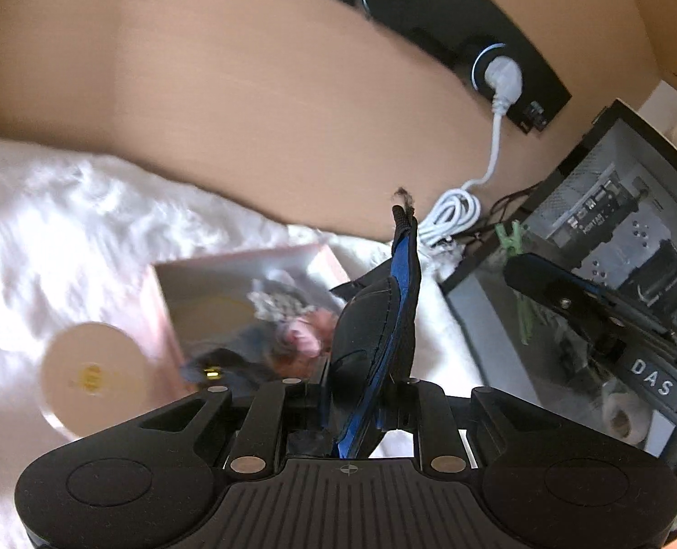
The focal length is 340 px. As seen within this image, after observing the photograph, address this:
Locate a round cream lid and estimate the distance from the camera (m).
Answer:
[92, 374], 0.143 m

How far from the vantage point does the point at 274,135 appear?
11.83 inches

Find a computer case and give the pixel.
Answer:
(619, 266)

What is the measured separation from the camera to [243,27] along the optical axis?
21.0cm

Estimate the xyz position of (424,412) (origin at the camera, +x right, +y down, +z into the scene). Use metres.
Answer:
(0.021, 0.034, 0.078)

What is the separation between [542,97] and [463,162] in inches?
5.29

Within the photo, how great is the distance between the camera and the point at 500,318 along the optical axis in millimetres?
380

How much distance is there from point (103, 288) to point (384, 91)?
315mm

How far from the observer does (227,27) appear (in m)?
0.206

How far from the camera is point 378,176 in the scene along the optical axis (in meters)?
0.371

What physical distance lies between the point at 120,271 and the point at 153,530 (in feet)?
0.913

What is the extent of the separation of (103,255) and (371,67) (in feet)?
0.949

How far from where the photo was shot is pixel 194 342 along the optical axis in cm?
28.4

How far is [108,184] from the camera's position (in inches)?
9.11

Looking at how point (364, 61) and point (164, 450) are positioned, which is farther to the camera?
point (364, 61)

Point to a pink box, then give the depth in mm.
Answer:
[238,311], 330 mm

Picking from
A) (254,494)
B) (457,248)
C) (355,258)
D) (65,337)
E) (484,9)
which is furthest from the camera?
(457,248)

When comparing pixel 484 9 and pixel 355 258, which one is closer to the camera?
pixel 484 9

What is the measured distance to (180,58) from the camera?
0.213 meters

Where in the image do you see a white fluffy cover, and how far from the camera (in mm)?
[74, 221], 223 mm

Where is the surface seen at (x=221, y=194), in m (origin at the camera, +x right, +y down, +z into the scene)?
(-0.122, -0.083, 0.334)
